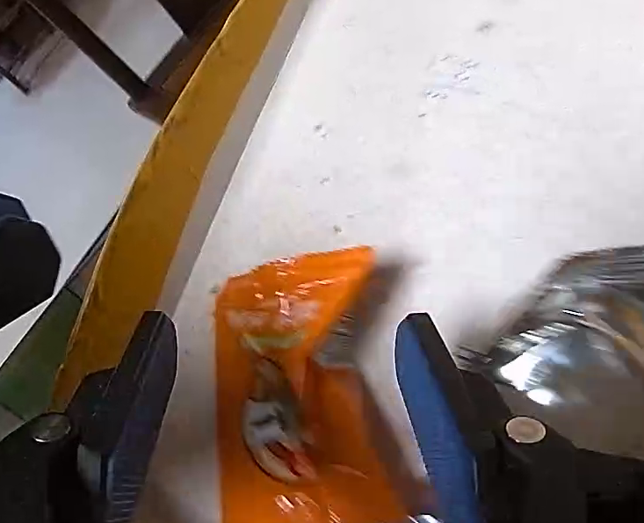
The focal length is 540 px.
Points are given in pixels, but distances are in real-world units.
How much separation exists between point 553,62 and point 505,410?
0.408 feet

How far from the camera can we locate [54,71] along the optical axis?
224.3 cm

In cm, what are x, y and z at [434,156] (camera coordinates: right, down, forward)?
(3.7, -3.3, 16.9)

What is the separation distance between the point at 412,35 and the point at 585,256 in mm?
114

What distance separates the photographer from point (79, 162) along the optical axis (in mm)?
1741

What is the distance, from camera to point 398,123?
0.181 m

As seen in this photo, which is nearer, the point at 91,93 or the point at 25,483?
the point at 25,483

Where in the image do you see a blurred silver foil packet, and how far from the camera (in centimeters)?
(599, 333), 10.9 centimeters

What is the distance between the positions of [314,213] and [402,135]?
0.131 feet

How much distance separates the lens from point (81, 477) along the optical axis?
73mm

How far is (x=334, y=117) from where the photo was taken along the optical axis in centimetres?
19.5

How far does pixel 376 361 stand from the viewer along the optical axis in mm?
151

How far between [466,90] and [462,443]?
129 millimetres

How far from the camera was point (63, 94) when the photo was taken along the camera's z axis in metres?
2.071

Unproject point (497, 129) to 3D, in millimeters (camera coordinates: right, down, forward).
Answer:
(56, -40, 162)

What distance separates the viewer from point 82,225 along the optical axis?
1567 mm

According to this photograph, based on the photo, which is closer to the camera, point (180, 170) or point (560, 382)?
point (560, 382)

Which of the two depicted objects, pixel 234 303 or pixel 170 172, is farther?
pixel 170 172
